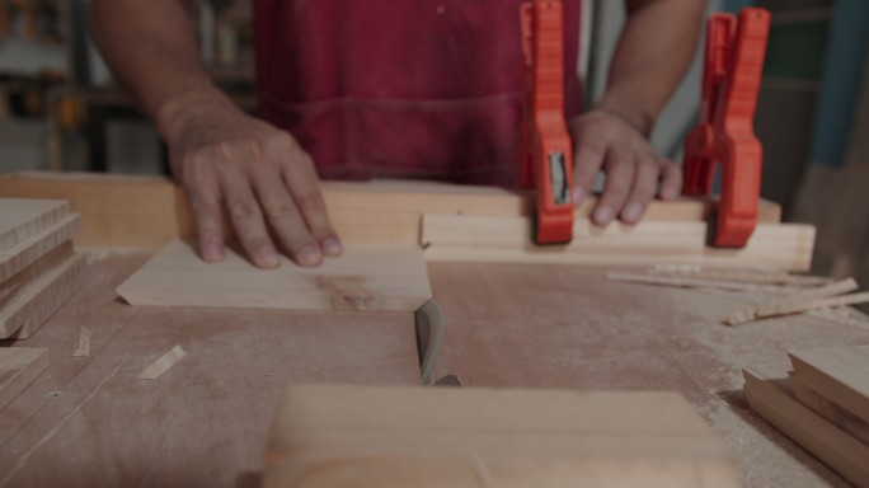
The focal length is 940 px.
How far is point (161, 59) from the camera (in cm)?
85.0
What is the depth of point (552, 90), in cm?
72.2
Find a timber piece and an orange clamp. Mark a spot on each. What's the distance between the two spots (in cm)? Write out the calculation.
Timber piece: pixel (613, 242), depth ≈ 75.2 cm
Orange clamp: pixel (731, 123), depth ≈ 74.0 cm
Gap in the image plane ≈ 12.9 cm
Depth gap = 75.2 − 74.0 = 1.2 cm
Straight-line distance = √(gap in the image plane² + depth gap²) = √(12.9² + 1.2²) = 13.0 cm
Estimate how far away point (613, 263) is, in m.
0.753
